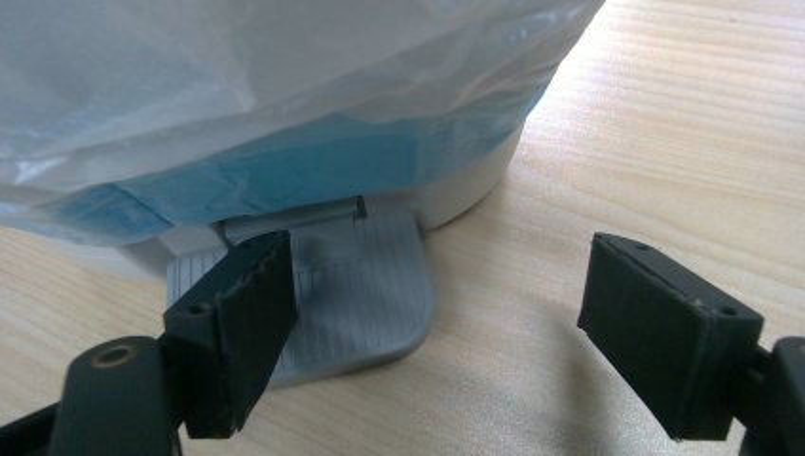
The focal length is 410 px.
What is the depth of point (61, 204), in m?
0.077
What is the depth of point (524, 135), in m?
0.153
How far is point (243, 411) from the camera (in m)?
0.068
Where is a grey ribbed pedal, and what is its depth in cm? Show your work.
Position in the image: (365, 295)
Edges: (328, 220), (356, 368)
Size in pixels = √((356 − 328)² + (368 − 220)²) = 151 px
Physical size ≈ 3.7 cm
Depth = focal length × physical size / size in pixels = 410 × 3.7 / 151 = 10.0 cm
